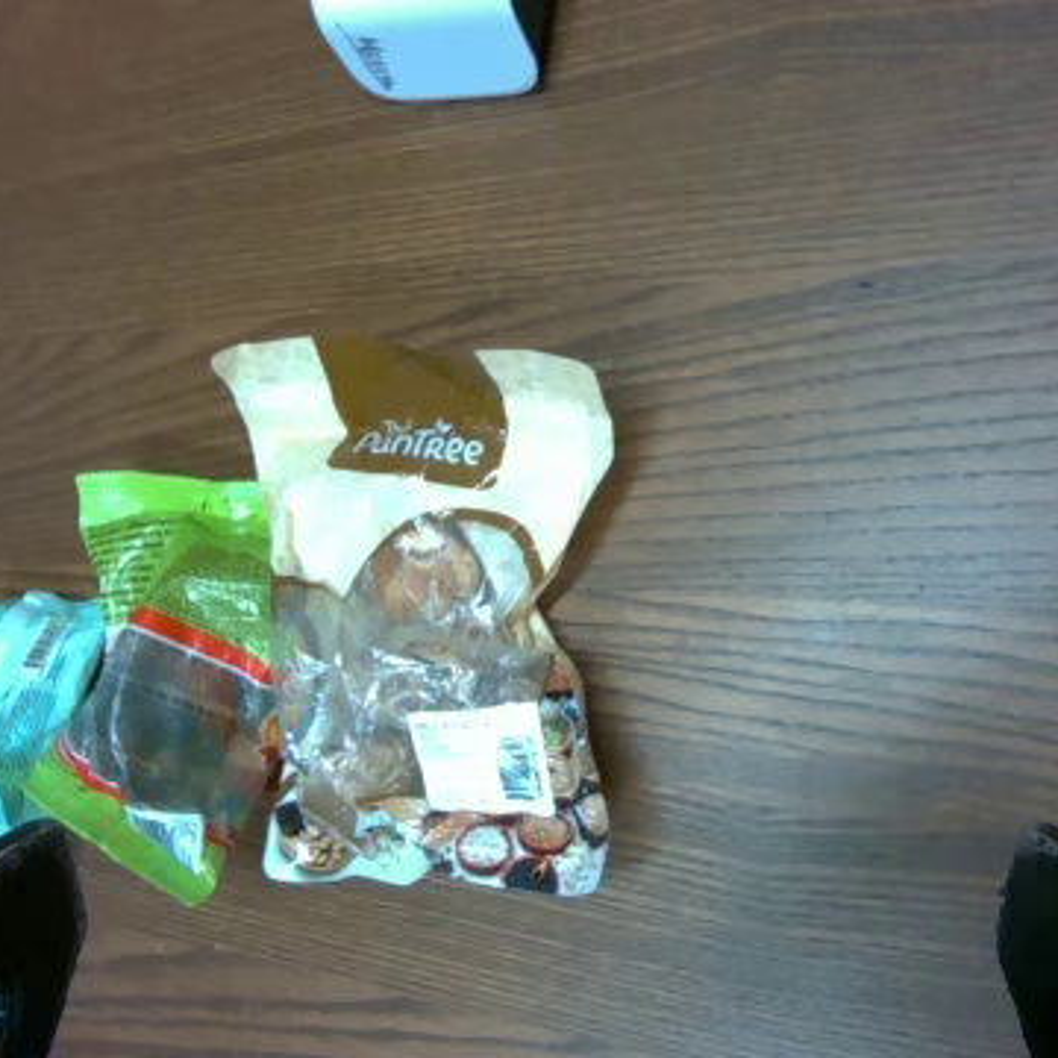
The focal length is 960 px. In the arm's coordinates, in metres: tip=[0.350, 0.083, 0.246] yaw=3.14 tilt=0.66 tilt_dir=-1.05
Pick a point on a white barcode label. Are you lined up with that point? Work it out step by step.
White barcode label: at (480, 745)
Spot straight below the gripper: (805, 719)
Gap right in the picture ~ -0.107 m
Gap up in the picture ~ -0.009 m
Picture right, in the arm's axes = (cos(yaw), sin(yaw)) = (cos(3.14), sin(3.14)) = (-1.000, 0.002)
Picture up, in the arm's axes = (-sin(yaw), cos(yaw)) = (-0.002, -1.000)
Move = gap right * picture right + gap up * picture up = -0.107 * (-1.000, 0.002) + (-0.009) * (-0.002, -1.000) = (0.107, 0.009) m
Target = tip + move = (0.350, 0.083) + (0.107, 0.009) = (0.457, 0.092) m
Length of the move = sqrt(0.107**2 + 0.009**2) = 0.107 m
Lined up (within 0.02 m)? 0.107 >= 0.02, so no
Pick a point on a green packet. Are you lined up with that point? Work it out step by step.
Green packet: at (148, 777)
Spot straight below the gripper: (805, 719)
Gap right in the picture ~ -0.243 m
Gap up in the picture ~ -0.025 m
Picture right, in the arm's axes = (cos(yaw), sin(yaw)) = (cos(3.14), sin(3.14)) = (-1.000, 0.002)
Picture up, in the arm's axes = (-sin(yaw), cos(yaw)) = (-0.002, -1.000)
Move = gap right * picture right + gap up * picture up = -0.243 * (-1.000, 0.002) + (-0.025) * (-0.002, -1.000) = (0.243, 0.025) m
Target = tip + move = (0.350, 0.083) + (0.243, 0.025) = (0.593, 0.108) m
Length of the move = sqrt(0.243**2 + 0.025**2) = 0.244 m
Lined up (within 0.02 m)? 0.244 >= 0.02, so no
